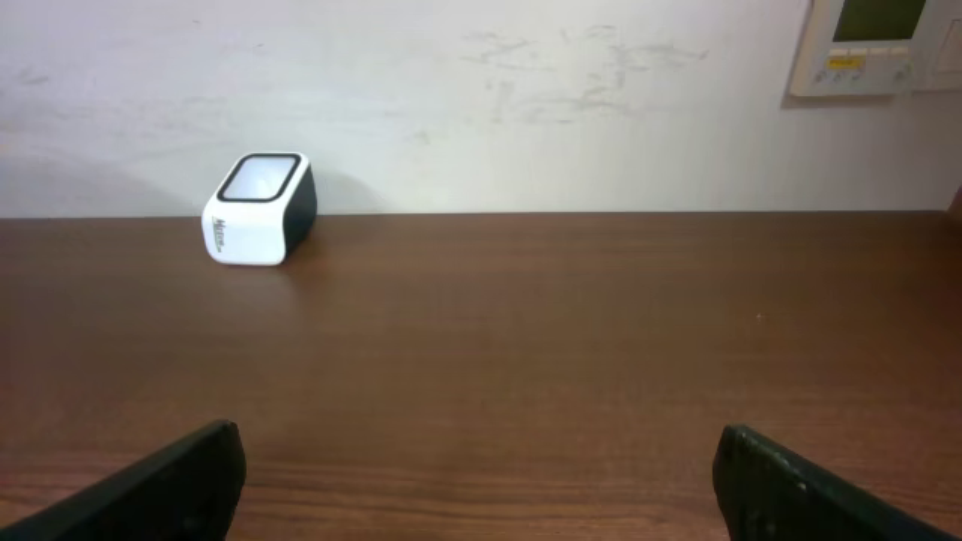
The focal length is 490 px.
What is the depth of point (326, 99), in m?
0.575
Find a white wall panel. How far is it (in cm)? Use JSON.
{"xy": [880, 45], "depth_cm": 53.0}
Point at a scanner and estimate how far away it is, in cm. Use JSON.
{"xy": [259, 208], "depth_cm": 49.8}
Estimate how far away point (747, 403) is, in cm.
33.5
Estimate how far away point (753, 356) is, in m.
0.379
